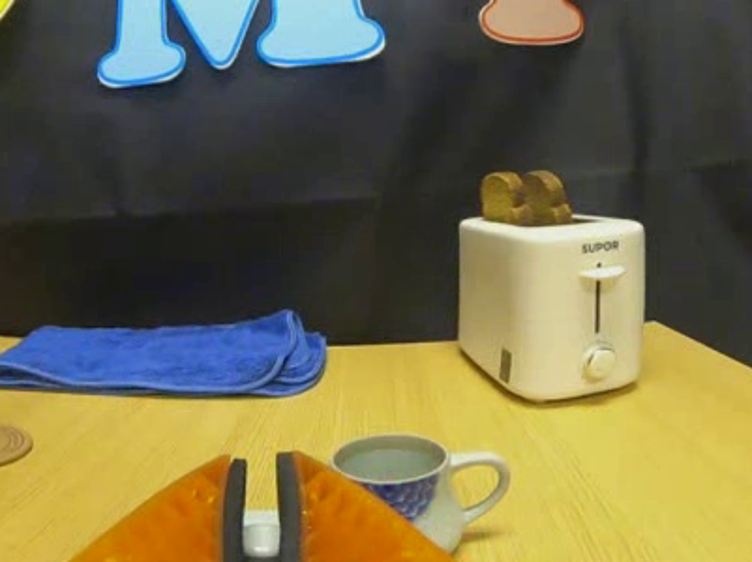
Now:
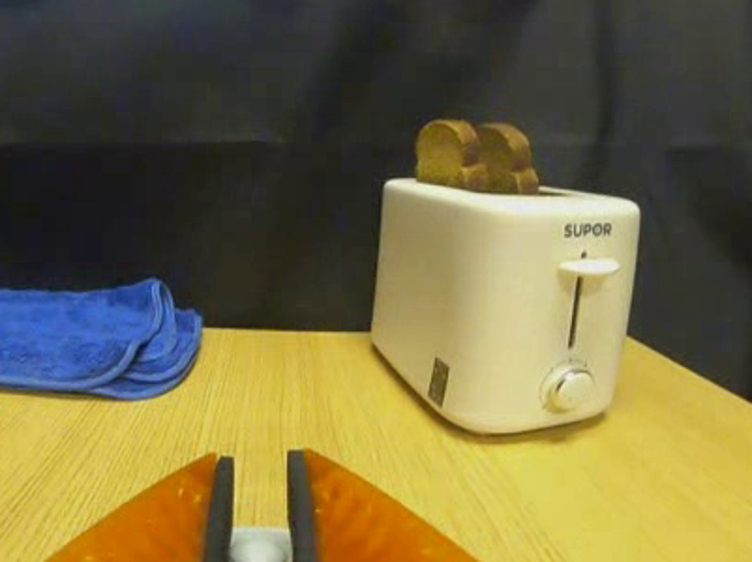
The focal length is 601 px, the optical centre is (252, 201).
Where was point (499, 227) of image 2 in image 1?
[537, 250]
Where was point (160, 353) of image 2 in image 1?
[299, 362]
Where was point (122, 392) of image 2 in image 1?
[275, 391]
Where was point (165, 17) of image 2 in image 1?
[276, 104]
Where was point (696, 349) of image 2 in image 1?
[723, 333]
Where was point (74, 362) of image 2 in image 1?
[238, 372]
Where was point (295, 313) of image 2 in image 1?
[399, 326]
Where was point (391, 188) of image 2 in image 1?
[464, 226]
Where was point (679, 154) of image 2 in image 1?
[706, 171]
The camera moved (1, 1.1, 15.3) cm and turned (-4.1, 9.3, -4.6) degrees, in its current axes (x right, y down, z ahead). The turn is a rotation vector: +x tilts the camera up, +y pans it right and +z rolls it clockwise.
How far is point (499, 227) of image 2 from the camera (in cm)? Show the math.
In image 1: (537, 250)
Lens distortion: too large to triangulate
Estimated depth ~ 31.3 cm
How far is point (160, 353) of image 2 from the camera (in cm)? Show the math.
In image 1: (299, 362)
Lens distortion: too large to triangulate
Estimated depth ~ 43.3 cm
